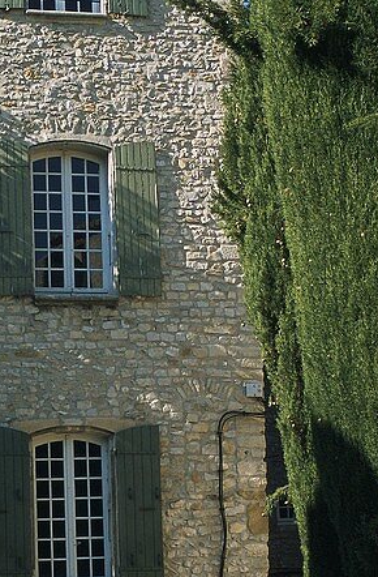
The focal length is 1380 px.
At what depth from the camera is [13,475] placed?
13.8 meters

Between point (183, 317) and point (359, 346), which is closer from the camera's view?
point (359, 346)

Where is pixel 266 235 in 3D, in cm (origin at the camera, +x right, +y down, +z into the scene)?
(65, -44, 1179)

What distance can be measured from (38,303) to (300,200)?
229 inches

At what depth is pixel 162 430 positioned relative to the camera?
47.3 ft

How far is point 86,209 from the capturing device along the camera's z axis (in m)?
14.9

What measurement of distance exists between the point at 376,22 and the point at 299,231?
1.37m

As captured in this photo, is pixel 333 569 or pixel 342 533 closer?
pixel 342 533

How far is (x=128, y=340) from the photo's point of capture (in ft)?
47.5

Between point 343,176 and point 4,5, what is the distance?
23.9 ft

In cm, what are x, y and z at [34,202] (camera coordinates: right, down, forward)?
(-164, -91, 1475)

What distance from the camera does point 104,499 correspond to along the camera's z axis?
14.3m

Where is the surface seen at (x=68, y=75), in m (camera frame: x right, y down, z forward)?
(-1.30, -2.28, 14.96)

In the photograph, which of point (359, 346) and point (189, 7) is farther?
point (189, 7)

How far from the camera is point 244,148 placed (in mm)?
12269

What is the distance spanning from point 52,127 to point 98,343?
2.37 metres

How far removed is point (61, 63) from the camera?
14981 mm

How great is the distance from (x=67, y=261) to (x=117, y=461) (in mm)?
2202

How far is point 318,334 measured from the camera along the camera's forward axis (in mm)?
8863

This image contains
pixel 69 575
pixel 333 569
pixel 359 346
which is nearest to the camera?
pixel 359 346

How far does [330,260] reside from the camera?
28.5 feet

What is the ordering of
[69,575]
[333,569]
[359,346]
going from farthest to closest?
[69,575] > [333,569] > [359,346]

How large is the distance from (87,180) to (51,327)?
172cm
